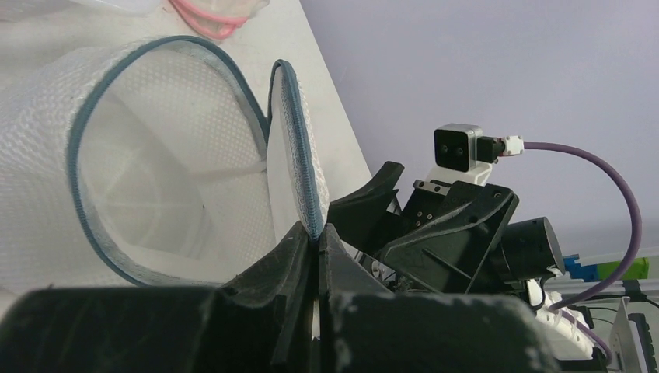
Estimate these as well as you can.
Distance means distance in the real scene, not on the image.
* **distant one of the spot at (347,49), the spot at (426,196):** The spot at (347,49).
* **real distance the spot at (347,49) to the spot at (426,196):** 42.4 centimetres.
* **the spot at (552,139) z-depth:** 59.8 centimetres.
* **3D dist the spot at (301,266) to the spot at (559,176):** 69.8 centimetres.
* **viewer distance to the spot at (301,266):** 9.7 centimetres.
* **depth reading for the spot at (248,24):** 45.1 centimetres.
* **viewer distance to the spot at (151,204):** 28.3 centimetres.
